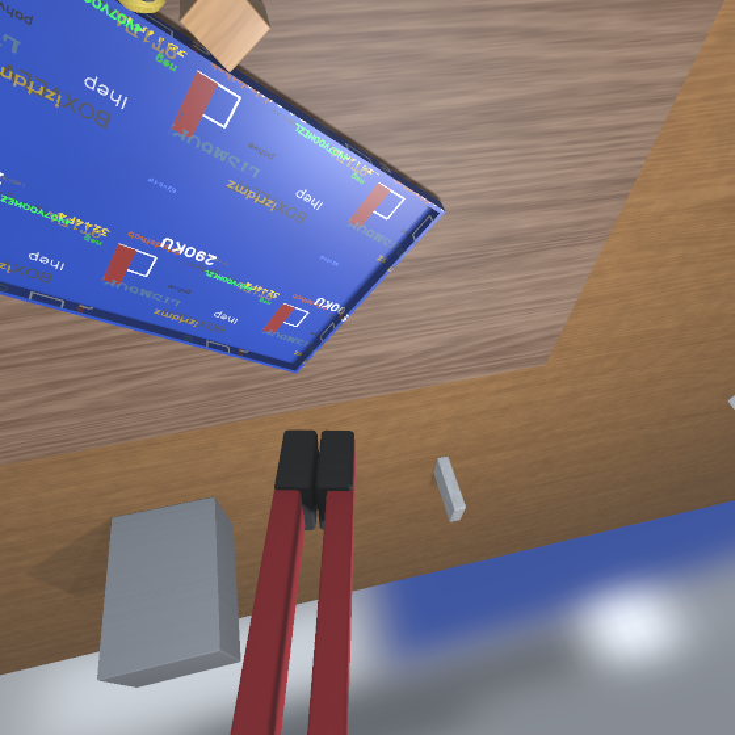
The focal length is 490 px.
**What is the depth value of the point at (172, 202)? No need to be exact.**
27 cm

**How far is the point at (110, 428) from me, looking through this camera? No need to be exact.**
42 cm

**distance from camera to the tray at pixel (183, 190)? No need to be exact.**
26 cm

**Can you see whether the cube at pixel (226, 26) or the point at (30, 175) is farther from the camera?**
the point at (30, 175)

**Guess how far the point at (567, 330) is from the lens. No need to be exact.**
176 cm

**Depth estimate for the point at (202, 601), please. No need to be exact.**
193 cm

**Find the distance between the point at (63, 526) and the camera. No need to be exact.**
210 cm

